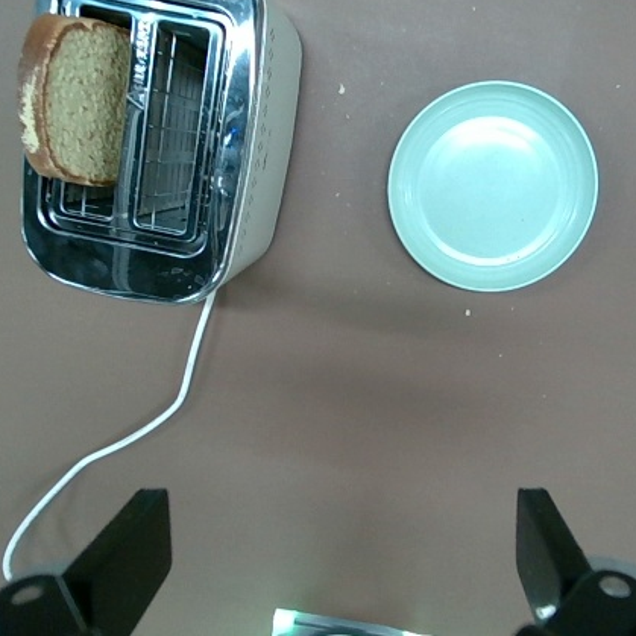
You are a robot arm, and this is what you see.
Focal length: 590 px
To remove the metal toaster from the shot by discarding one half, right or left, which half goes?
Left

If the metal toaster were reflected across the gripper in the camera view, which side of the gripper would it end up on, right or left?
Right

